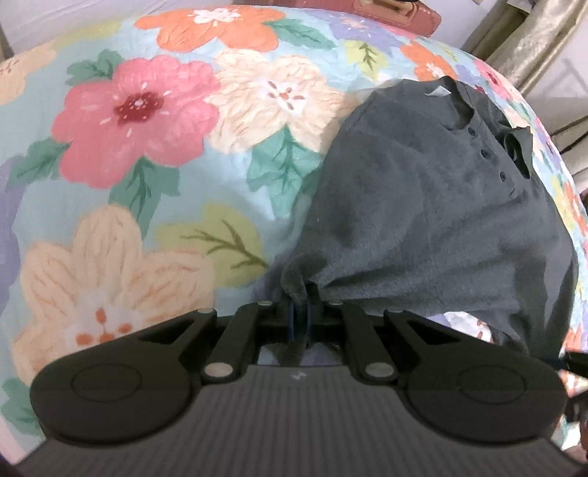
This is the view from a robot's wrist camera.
Could you work out the distance between point 499,227 and point 441,278? Report lengths in inches.
4.2 inches

What's the z-distance of point 379,266 from the camera? Report lengths in inches.
7.2 inches

Between point 481,109 and point 190,238, which is at greater depth?
Point 481,109

How far away from the viewer does point 259,289 sit? Report lengths in inches.
6.8 inches

how far apart point 259,289 and point 190,238
Report lengths in inches.
2.2 inches

Which of point 441,278 and point 499,227 is at the front, depth-wise?
Point 441,278

Range to point 477,80? Report lengths in inches.
17.4 inches

